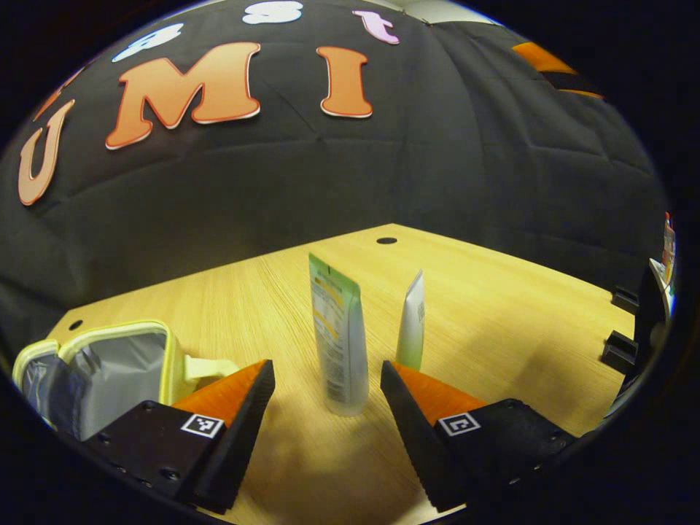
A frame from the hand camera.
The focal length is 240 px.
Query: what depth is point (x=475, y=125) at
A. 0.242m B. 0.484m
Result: B
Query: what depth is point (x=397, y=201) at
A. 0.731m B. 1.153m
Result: A
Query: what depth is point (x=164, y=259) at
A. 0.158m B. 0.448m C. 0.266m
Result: B
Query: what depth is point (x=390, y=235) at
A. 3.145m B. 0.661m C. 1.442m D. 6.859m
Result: B
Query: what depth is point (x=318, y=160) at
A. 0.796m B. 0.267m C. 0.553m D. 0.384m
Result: C
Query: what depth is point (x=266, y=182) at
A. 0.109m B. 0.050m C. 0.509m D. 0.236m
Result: C
